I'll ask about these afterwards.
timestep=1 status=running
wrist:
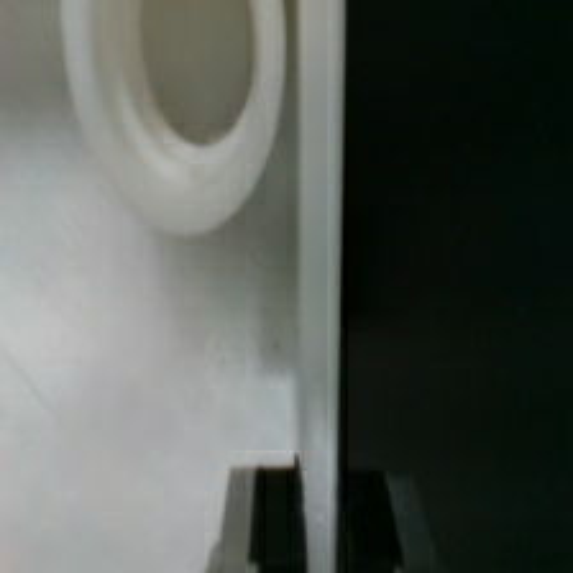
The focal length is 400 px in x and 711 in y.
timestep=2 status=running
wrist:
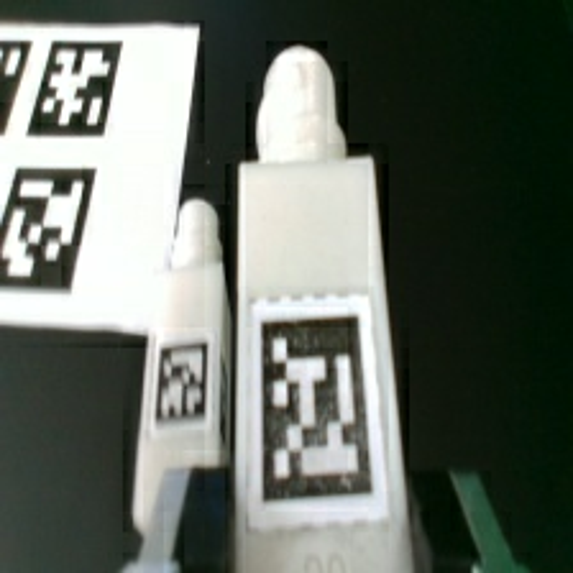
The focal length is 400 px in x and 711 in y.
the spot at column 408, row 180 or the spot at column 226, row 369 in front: The spot at column 226, row 369
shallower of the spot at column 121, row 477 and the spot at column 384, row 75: The spot at column 121, row 477
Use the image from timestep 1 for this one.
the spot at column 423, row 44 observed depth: 4 in
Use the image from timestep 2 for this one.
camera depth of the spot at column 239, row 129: 9 in
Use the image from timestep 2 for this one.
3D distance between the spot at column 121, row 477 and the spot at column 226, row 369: 2 in
